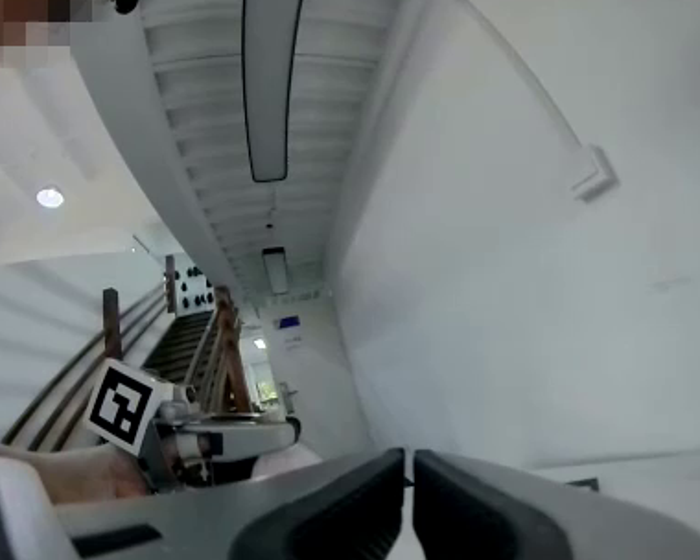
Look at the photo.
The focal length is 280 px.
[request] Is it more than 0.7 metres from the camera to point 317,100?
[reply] yes
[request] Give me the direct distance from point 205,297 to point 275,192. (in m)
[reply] approx. 5.06 metres
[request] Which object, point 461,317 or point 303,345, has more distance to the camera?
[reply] point 303,345
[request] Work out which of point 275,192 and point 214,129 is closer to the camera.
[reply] point 214,129
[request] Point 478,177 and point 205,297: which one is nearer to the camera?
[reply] point 478,177
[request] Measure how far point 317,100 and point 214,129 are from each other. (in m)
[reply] approx. 0.63 metres
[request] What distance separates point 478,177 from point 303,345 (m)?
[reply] approx. 2.62 metres
